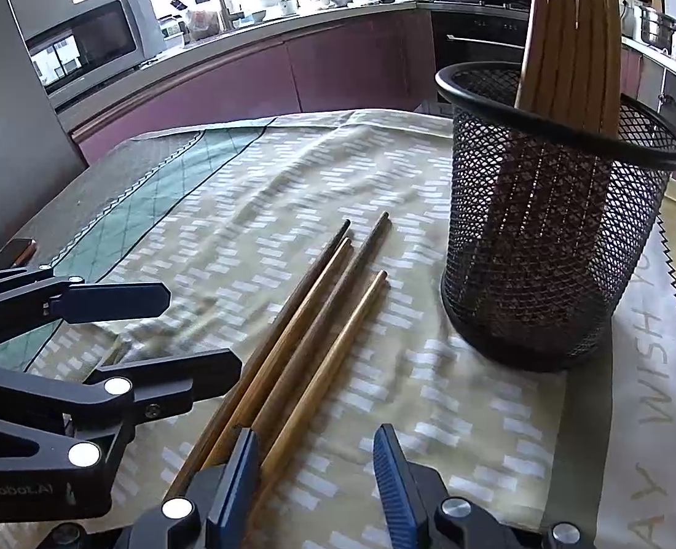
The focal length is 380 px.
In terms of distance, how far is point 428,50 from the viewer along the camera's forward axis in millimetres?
1981

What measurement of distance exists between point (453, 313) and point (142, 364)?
0.403 ft

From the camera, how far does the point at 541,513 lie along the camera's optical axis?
92 millimetres

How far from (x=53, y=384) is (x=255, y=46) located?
1.102 m

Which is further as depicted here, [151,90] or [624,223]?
[151,90]

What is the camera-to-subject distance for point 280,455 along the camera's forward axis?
0.119 metres

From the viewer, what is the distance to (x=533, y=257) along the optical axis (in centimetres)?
10.7

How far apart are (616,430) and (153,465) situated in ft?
0.607

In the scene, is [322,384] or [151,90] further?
[151,90]

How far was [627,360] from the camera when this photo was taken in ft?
0.422

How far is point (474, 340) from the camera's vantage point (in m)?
0.146

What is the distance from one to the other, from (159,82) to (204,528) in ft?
2.864

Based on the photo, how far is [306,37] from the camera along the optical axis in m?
1.112

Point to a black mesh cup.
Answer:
(550, 228)

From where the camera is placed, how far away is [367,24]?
58.30 inches

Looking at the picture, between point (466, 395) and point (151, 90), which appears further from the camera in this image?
point (151, 90)

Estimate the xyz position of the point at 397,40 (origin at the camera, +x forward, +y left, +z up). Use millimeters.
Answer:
(1836, -352, 1349)

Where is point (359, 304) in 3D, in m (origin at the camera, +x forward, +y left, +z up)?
(0.168, -0.009, -0.013)
